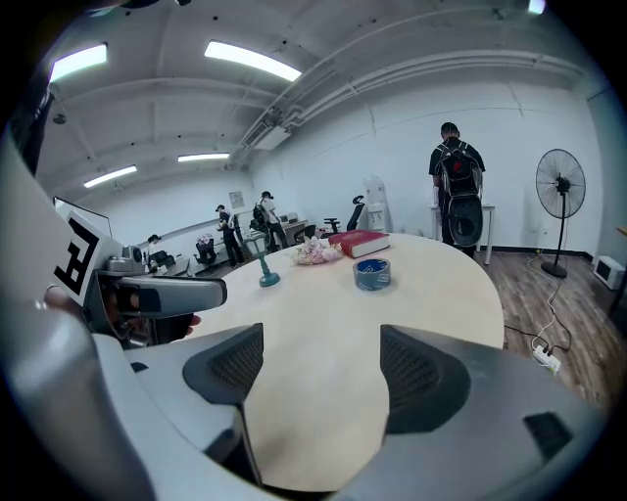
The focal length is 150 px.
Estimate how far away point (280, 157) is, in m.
3.712
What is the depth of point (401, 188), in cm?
220.3
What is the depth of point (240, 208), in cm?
469.8
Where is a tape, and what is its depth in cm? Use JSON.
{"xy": [372, 274], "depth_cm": 31.6}
